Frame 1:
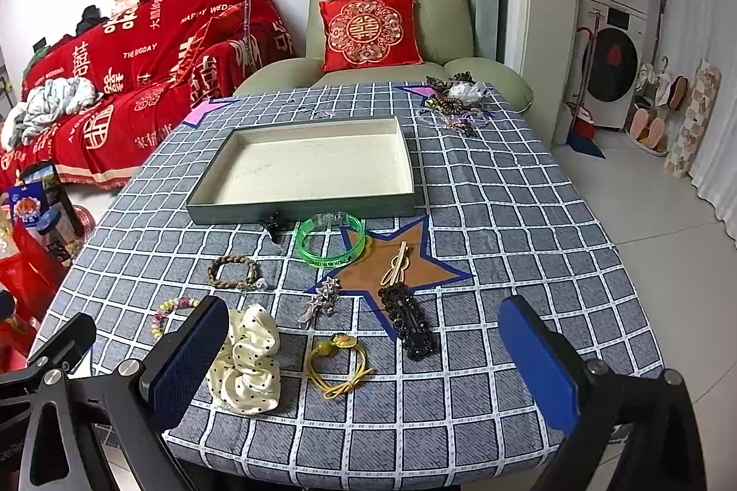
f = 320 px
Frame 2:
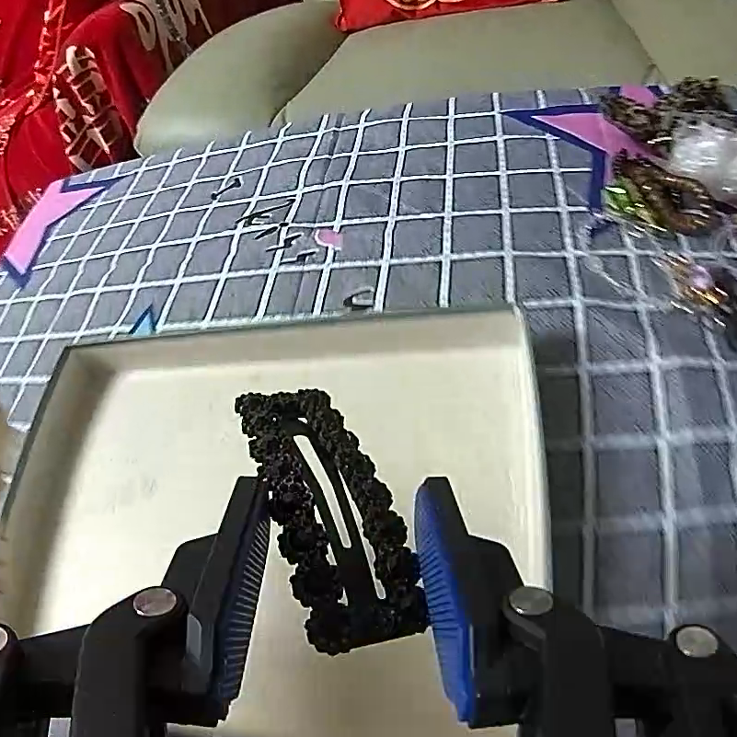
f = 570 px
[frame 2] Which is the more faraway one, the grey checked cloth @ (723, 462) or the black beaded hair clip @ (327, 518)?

The grey checked cloth

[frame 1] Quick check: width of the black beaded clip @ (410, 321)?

0.031 meters

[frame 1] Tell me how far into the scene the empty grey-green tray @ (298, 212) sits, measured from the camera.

0.374 meters

